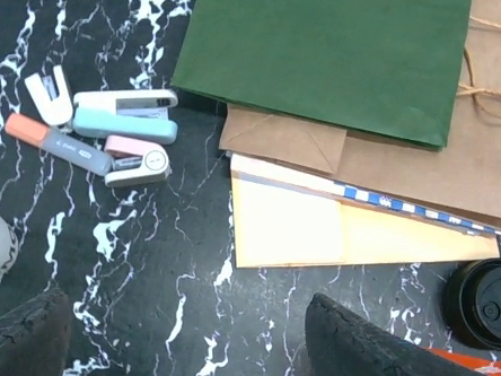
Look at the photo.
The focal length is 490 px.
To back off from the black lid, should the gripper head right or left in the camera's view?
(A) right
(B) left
B
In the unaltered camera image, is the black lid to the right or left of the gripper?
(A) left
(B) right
B
